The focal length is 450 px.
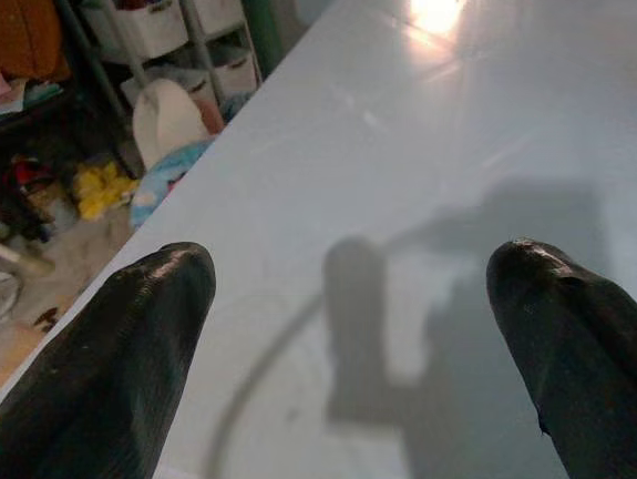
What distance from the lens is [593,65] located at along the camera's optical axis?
0.330 meters

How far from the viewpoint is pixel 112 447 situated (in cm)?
6.4

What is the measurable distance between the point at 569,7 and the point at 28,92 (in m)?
1.310

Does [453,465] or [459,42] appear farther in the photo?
[459,42]

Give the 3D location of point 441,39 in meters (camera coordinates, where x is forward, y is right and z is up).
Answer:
(0.411, 0.113, 0.184)

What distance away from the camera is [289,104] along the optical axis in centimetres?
35.5

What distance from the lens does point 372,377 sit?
0.559 feet

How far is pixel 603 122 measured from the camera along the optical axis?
10.75 inches

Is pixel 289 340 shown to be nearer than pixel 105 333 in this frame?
No

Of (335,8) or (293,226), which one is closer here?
(293,226)

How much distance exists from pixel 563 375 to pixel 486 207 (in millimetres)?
169

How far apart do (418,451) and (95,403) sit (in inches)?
4.63

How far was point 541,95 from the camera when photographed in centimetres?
30.8

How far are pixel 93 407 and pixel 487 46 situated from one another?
0.415 meters

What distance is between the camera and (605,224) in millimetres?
210

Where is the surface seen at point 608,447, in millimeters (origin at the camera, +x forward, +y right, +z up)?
(65, 43, -31)

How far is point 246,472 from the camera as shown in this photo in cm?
15.3

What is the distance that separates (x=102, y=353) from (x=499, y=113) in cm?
29.6

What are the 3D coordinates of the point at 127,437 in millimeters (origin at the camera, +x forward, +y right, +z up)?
(66, -28, -29)

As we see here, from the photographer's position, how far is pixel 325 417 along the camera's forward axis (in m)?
0.162

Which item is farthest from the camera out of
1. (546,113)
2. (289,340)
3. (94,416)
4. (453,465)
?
(546,113)

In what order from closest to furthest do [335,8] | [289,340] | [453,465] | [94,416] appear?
[94,416] < [453,465] < [289,340] < [335,8]

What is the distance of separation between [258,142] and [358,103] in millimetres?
82
